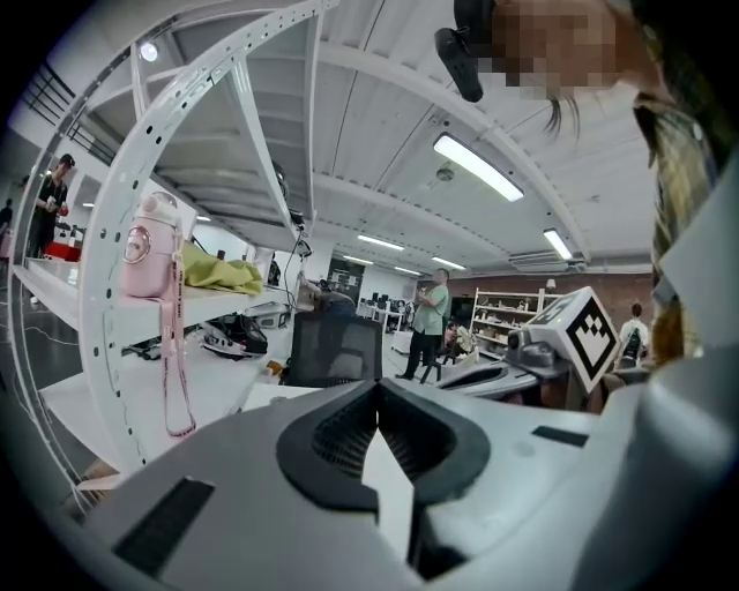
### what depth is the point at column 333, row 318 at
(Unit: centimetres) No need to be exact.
Maybe 92 cm.

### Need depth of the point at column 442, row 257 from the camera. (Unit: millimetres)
I'd estimate 4636 mm.

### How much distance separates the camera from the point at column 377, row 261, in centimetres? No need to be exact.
Close to 478 cm.

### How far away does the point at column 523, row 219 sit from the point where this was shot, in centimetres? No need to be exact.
Maybe 229 cm.

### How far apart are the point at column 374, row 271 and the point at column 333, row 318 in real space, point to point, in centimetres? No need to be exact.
Somewhere around 412 cm.

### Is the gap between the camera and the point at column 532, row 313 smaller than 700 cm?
yes

